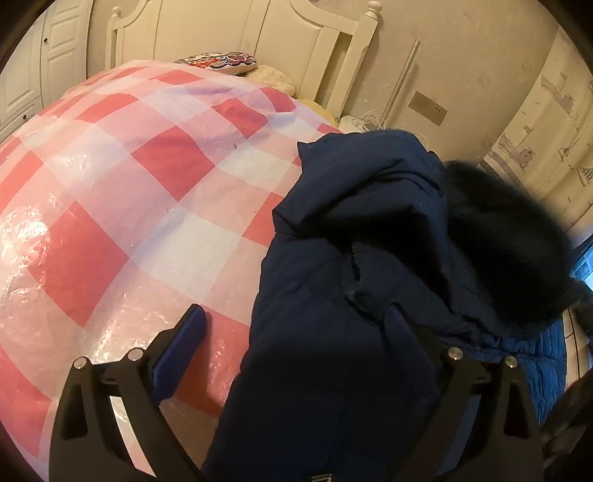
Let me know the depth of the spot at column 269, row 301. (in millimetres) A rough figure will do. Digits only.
121
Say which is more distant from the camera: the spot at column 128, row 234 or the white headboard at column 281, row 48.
white headboard at column 281, row 48
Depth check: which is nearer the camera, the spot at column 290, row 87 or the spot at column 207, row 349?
spot at column 207, row 349
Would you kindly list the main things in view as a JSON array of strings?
["bed", "checked bed cover", "headboard", "pillow", "dark blue padded garment", "curtain", "wall socket plate", "white panelled doors", "black gripper fingers"]
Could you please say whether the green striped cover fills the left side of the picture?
It's red and white checked, not green striped.
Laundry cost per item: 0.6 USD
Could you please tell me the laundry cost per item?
The laundry cost is 0.6 USD per item.
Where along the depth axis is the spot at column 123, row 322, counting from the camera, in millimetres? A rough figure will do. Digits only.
97
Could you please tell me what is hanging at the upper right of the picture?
A patterned cream curtain
